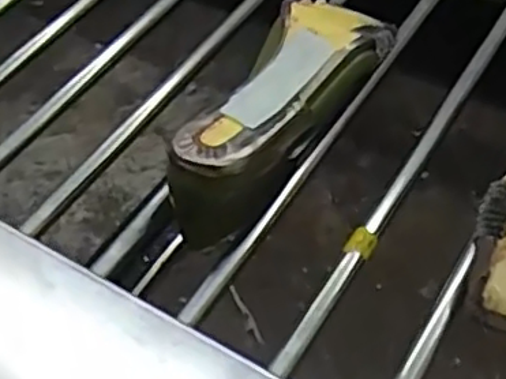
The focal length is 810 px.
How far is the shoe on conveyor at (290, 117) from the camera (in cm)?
55.8
